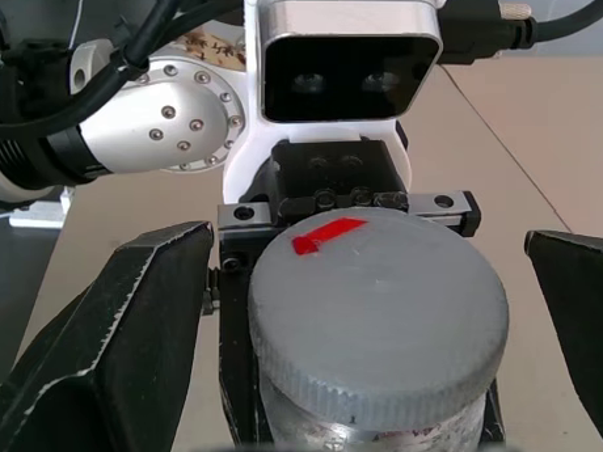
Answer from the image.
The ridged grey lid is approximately 4cm in width.
